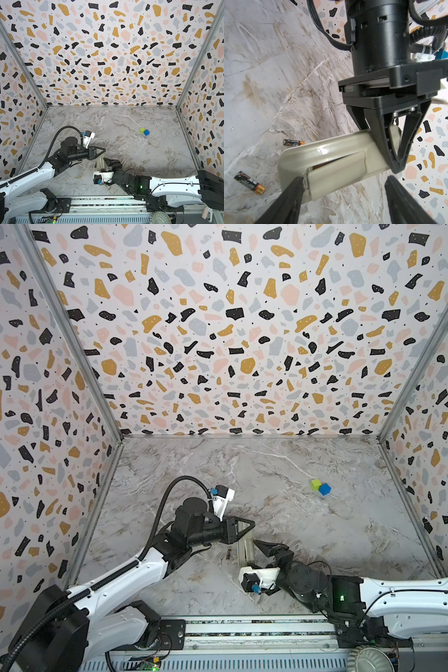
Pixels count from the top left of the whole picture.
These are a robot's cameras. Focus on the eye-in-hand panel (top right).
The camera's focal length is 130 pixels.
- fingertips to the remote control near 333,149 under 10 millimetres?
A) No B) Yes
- A)
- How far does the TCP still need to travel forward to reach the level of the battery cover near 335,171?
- 0.017 metres
